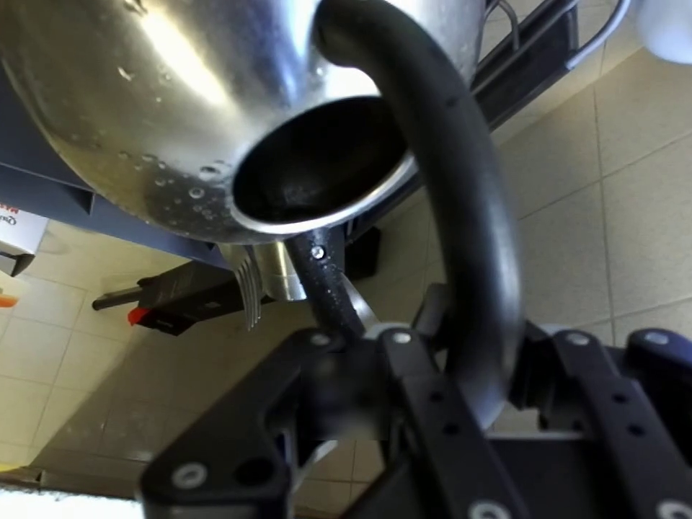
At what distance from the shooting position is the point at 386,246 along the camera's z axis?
0.68 m

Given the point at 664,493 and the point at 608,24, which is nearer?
the point at 664,493

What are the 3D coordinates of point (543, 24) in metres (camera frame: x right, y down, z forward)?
(0.110, -0.131, 0.293)

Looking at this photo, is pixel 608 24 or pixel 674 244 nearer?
pixel 608 24

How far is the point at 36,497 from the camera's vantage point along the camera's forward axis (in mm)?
182

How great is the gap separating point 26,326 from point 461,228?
1.09 m

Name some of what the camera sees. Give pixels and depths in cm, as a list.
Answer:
- dark arched handle (458,181): 11.9 cm

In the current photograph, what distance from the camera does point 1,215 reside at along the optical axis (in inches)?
21.86

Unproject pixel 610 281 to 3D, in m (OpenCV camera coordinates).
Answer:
(0.178, 0.015, 0.353)

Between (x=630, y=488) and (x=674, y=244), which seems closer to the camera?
(x=630, y=488)

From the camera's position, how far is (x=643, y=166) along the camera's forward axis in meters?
0.36

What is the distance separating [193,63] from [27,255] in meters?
0.54

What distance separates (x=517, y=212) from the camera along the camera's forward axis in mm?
462

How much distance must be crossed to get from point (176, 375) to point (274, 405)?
109.2 centimetres

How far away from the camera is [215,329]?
115.2 cm

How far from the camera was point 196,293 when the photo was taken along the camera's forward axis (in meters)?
0.81

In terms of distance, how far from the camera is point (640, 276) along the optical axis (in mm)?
334

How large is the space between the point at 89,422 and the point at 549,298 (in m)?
0.94
